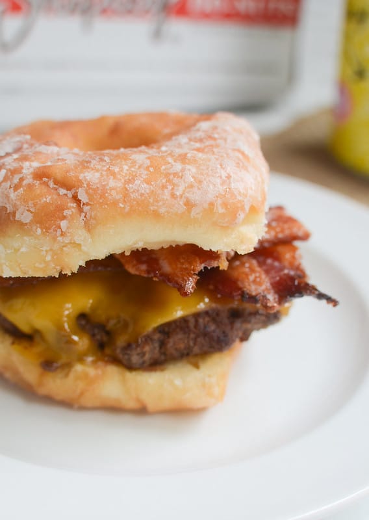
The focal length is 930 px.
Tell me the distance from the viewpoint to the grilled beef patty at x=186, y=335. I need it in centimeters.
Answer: Judging by eye, the grilled beef patty at x=186, y=335 is 27.6 cm from the camera.
